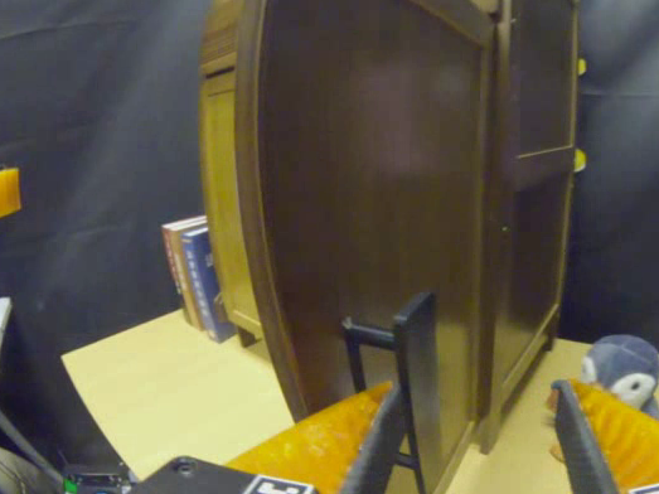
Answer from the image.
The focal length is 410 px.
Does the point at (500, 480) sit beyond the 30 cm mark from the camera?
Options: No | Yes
Yes

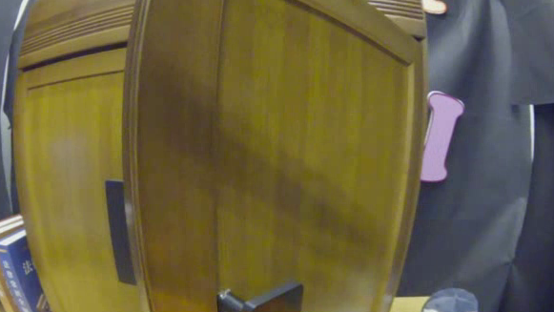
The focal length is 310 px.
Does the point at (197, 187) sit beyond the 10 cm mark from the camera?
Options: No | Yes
Yes

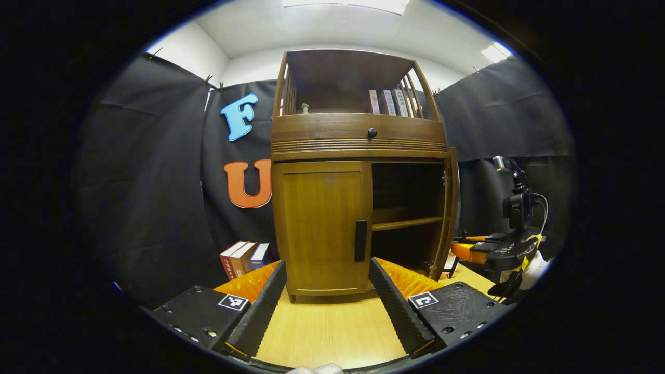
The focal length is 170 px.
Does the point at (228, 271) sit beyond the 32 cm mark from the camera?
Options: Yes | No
Yes

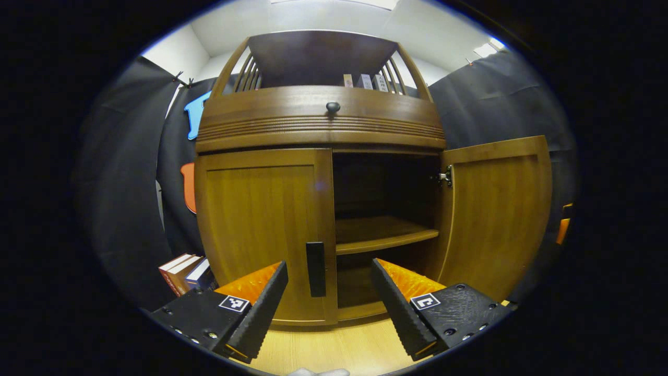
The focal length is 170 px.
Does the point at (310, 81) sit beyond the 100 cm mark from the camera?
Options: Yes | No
No

